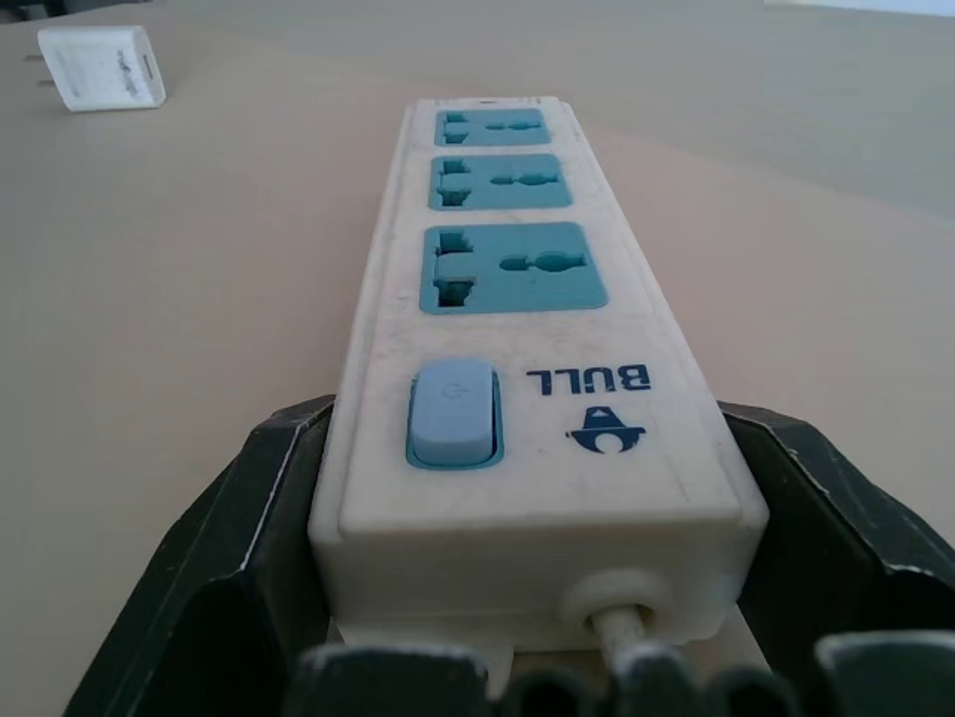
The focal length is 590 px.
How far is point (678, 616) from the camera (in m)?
0.074
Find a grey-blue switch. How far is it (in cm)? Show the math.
Pixel: (454, 410)
Endpoints: (409, 413), (499, 413)
Size in pixels = 499 - 409 = 90 px
Actual size ≈ 1.1 cm
Distance = focal length × actual size / size in pixels = 590 × 1.1 / 90 = 7.2 cm
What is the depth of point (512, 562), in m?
0.068
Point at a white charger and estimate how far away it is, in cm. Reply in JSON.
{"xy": [102, 70], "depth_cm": 30.6}
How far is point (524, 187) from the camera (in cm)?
13.6
